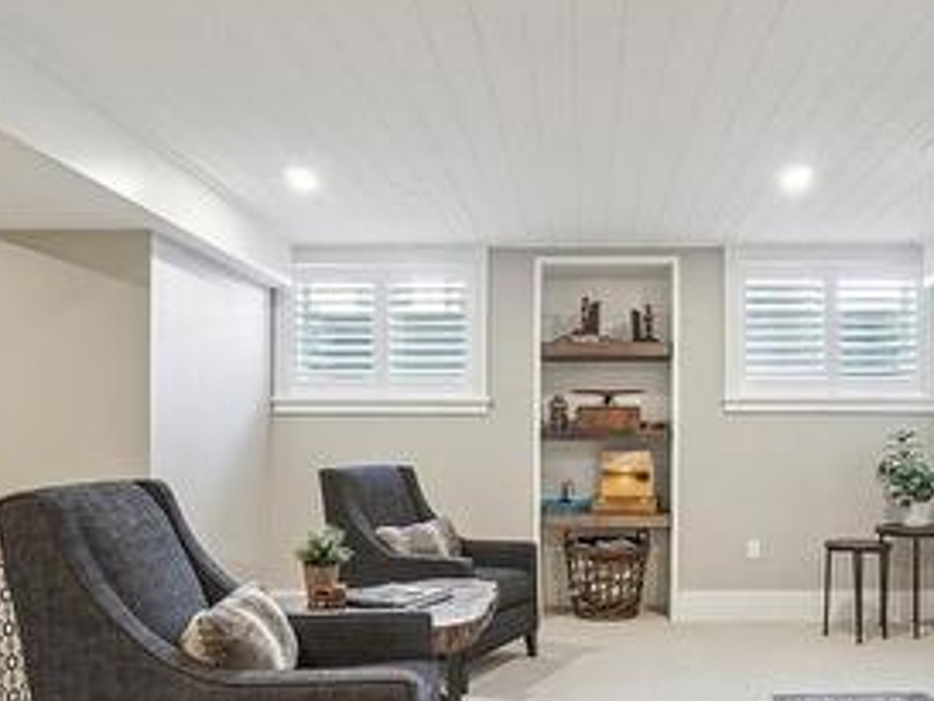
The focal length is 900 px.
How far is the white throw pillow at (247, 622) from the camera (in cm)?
209.0
